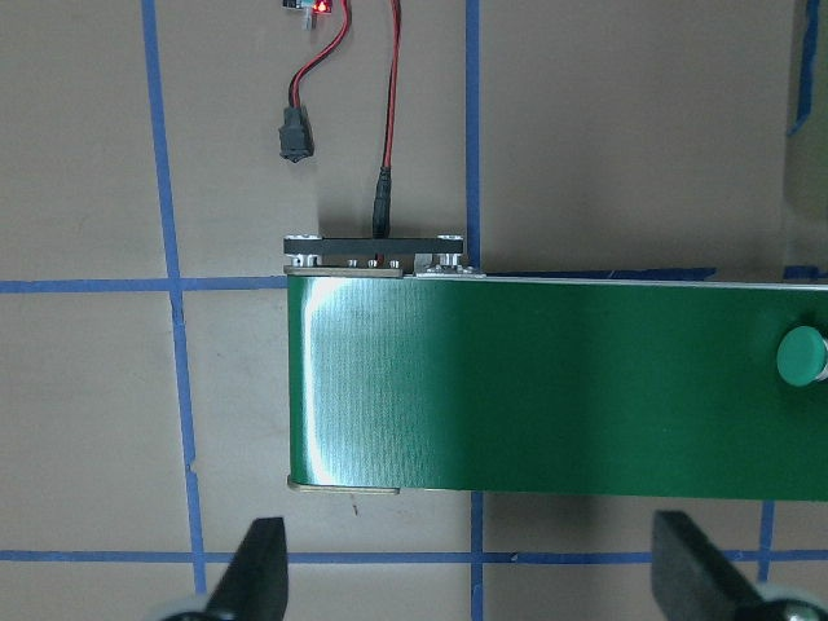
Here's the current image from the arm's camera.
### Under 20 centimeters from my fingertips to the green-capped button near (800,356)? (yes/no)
No.

